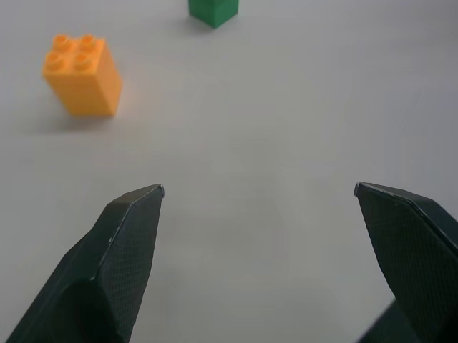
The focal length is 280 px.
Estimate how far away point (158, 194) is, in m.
0.097
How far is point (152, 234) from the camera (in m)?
0.088
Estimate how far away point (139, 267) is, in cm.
7.4
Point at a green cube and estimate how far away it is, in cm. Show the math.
Position in the image: (213, 12)
Edge pixels: (189, 13), (236, 13)
Span in the image = 236 − 189 = 47 px
Physical span ≈ 3.7 cm
Depth = focal length × physical span ÷ span in the image = 280 × 3.7 ÷ 47 = 22.0 cm
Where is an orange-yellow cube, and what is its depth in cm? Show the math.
Position in the image: (80, 71)
Edge pixels: (81, 37), (81, 115)
Span in the image = 115 − 37 = 78 px
Physical span ≈ 4.5 cm
Depth = focal length × physical span ÷ span in the image = 280 × 4.5 ÷ 78 = 16.2 cm
